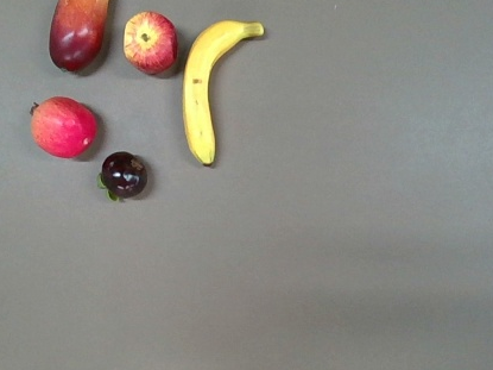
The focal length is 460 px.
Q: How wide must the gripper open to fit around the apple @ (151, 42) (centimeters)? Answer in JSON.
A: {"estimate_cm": 6}
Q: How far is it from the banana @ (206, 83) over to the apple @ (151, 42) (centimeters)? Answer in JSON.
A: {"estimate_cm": 8}
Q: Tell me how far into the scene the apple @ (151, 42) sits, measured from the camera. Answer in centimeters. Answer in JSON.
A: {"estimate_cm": 56}
